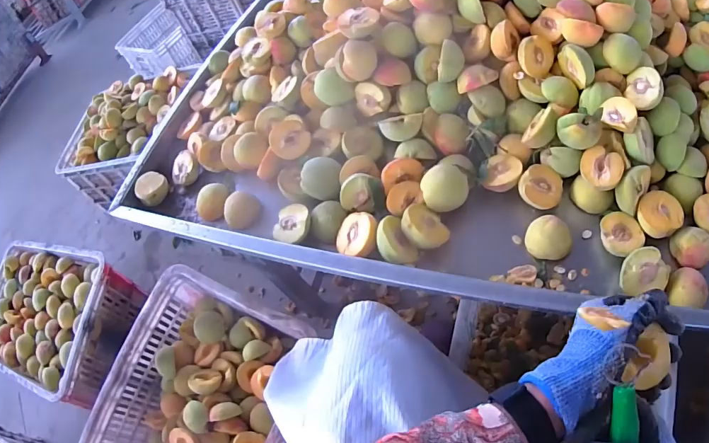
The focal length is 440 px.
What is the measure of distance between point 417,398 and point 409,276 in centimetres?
14.5

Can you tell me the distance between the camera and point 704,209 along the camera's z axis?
0.444 m

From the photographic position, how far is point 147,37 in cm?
164.5

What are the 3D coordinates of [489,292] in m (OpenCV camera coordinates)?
(0.151, 0.080, 0.467)

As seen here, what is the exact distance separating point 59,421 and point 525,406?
4.568 feet

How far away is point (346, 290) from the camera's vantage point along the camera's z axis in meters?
1.014

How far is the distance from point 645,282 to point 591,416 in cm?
25.3

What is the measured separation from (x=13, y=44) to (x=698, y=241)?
12.936ft

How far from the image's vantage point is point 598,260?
19.55 inches

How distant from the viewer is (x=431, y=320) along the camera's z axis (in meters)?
0.943

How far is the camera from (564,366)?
0.913ft

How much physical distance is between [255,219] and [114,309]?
1.647ft

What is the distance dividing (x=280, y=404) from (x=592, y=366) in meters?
0.387

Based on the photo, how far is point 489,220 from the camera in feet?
1.930

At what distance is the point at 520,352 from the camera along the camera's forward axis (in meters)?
0.724

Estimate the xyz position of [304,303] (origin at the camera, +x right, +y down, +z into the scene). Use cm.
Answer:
(-11.8, 19.1, 99.7)

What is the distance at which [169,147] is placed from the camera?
0.799 metres

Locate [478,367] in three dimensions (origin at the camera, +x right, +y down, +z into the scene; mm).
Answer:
(217, 261, 721)
